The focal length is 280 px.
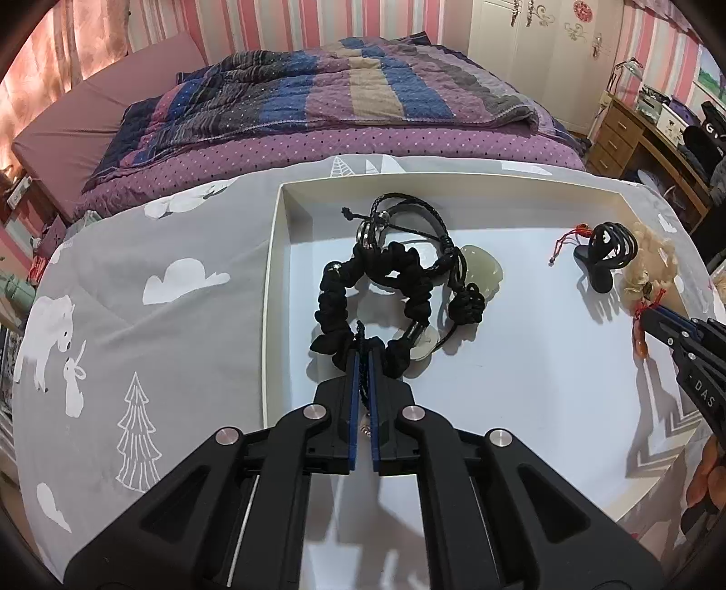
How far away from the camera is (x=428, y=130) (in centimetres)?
76.7

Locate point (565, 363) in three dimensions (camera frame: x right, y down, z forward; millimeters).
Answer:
(126, 46, 137)

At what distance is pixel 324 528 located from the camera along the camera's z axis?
9.6 cm

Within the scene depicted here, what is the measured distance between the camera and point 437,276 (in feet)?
0.538

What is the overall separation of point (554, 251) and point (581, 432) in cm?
13.4

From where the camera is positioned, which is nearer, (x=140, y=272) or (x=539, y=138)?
(x=140, y=272)

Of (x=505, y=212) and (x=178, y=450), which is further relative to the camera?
(x=505, y=212)

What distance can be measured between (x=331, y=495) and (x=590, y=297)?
0.214 meters

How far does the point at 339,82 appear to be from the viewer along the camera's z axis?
919mm

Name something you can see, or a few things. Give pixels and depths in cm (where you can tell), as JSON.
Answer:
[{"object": "black scrunchie", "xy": [336, 290], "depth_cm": 13.8}, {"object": "thin black cord pendant", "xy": [361, 384]}, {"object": "grey tablecloth", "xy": [135, 290], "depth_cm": 16.4}, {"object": "white tray", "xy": [273, 253], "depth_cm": 14.0}, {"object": "pale jade stone", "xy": [483, 269], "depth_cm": 15.6}]

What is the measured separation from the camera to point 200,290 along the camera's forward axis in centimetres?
16.3

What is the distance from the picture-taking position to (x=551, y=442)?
0.113m

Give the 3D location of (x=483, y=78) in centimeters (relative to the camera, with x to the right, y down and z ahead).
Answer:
(61.5, -107.3, 102.6)

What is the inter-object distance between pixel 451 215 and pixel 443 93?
0.975 meters

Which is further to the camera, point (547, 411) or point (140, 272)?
point (140, 272)

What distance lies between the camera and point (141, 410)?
0.397ft

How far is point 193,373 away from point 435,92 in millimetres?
1118

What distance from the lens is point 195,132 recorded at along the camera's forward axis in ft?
2.543
